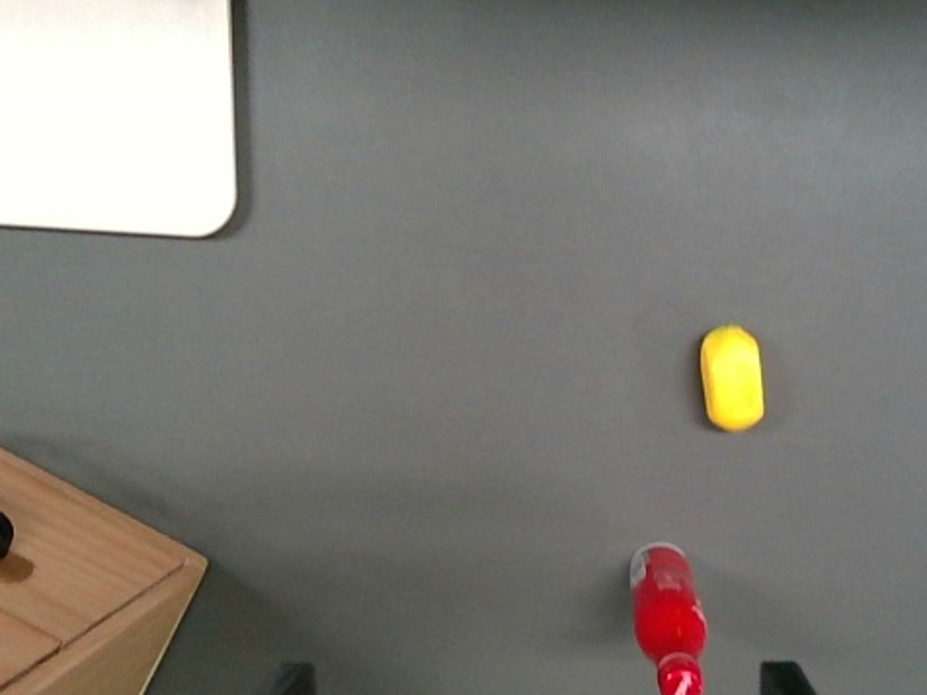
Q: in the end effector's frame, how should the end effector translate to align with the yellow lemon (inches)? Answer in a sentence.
In the plane normal to the approach direction, the tool must move to align with the yellow lemon by 4.9 in to the right and 1.2 in up.

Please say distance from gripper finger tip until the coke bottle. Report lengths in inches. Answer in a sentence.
From the end effector fingertips to the coke bottle it is 15.2 in.

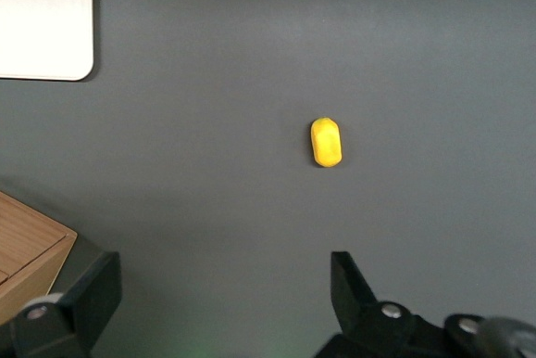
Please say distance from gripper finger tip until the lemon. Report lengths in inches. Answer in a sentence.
From the end effector fingertips to the lemon it is 17.6 in.

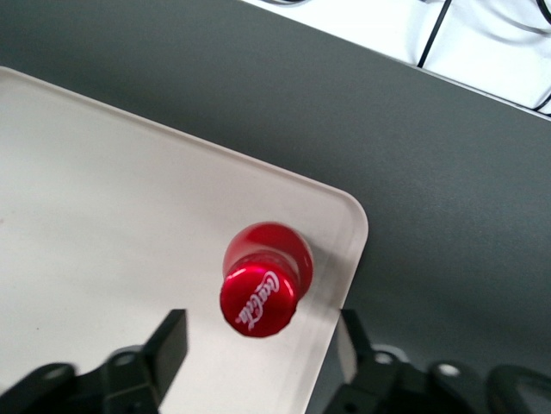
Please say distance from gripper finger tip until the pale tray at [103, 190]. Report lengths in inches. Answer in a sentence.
From the end effector fingertips to the pale tray at [103, 190] it is 8.6 in.

